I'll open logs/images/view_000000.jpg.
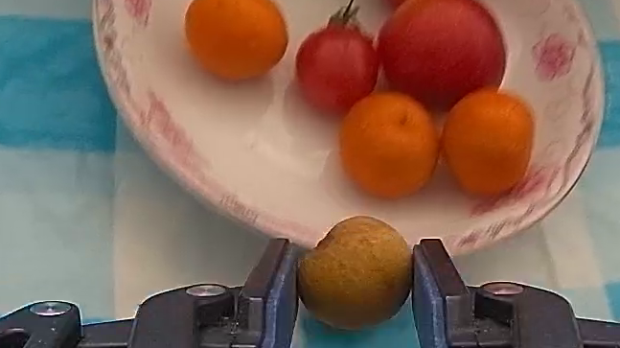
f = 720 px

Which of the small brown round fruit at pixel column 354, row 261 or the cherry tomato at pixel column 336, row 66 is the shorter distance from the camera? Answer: small brown round fruit
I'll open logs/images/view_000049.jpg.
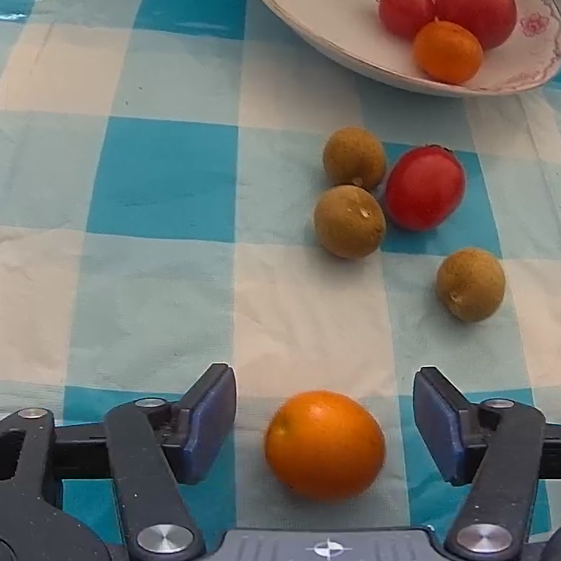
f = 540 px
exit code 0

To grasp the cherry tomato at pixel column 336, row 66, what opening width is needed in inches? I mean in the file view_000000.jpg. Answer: 1.2
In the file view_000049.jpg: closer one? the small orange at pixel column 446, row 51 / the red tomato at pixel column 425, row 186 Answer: red tomato
